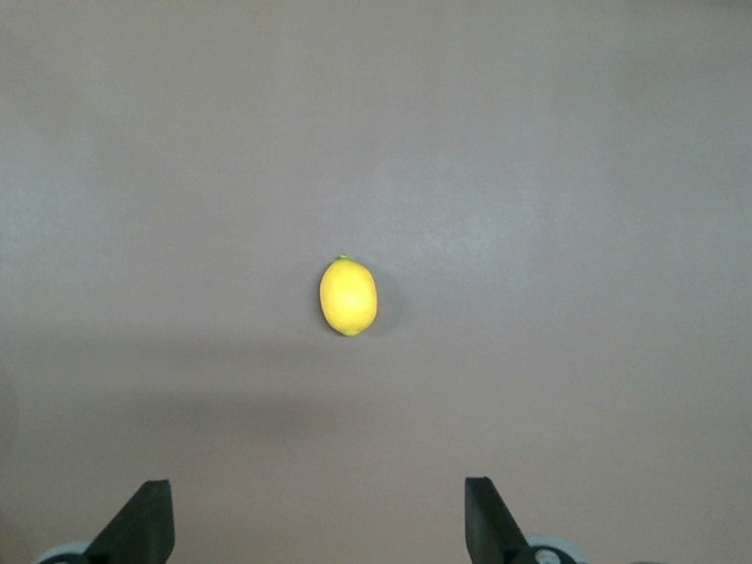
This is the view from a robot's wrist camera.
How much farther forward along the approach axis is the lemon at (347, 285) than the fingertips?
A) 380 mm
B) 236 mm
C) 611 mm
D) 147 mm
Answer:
A) 380 mm
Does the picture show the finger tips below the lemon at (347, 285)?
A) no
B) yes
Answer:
B) yes
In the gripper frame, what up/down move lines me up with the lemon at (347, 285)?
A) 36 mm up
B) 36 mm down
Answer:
A) 36 mm up
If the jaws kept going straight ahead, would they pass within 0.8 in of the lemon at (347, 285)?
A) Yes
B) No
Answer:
B) No
